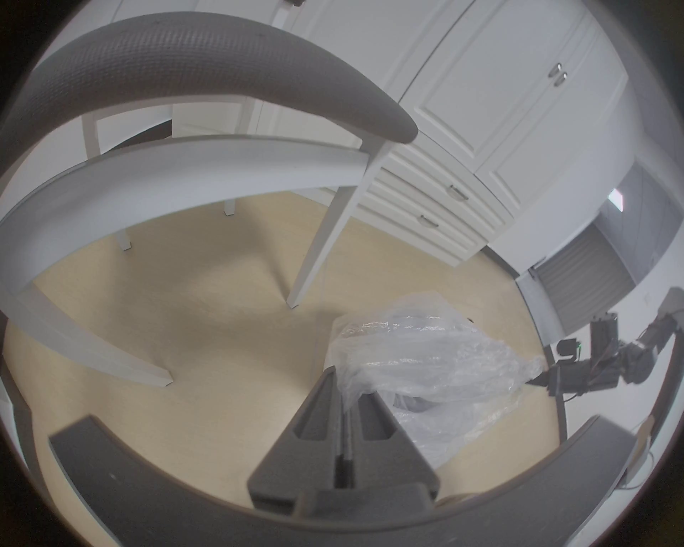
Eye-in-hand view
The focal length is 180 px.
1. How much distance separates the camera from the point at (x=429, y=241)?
Around 88.1 centimetres.
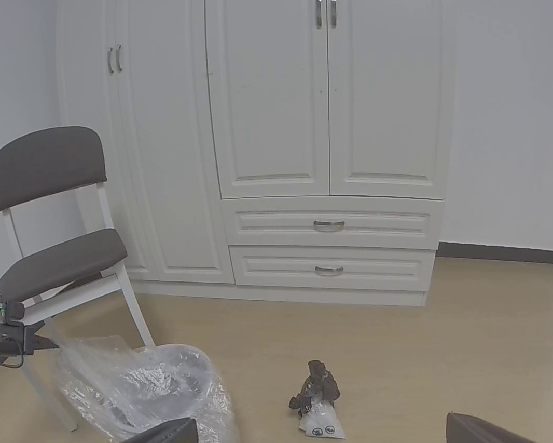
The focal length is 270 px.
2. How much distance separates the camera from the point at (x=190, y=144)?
Around 99.0 centimetres.
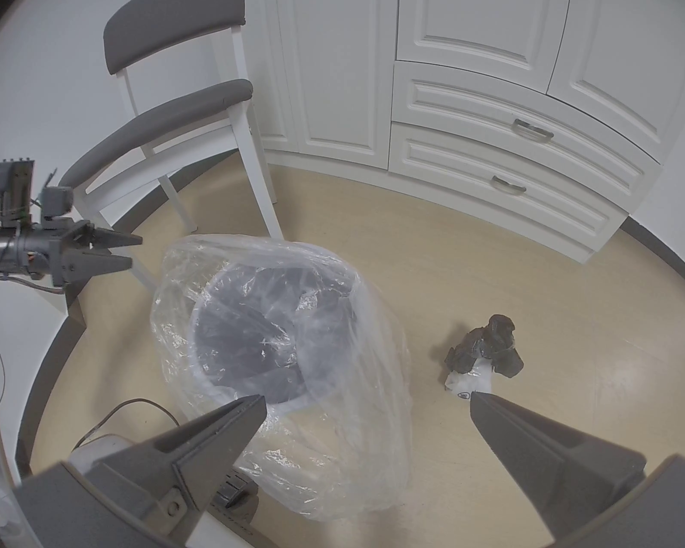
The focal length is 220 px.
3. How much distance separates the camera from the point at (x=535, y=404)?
Around 33.0 centimetres.
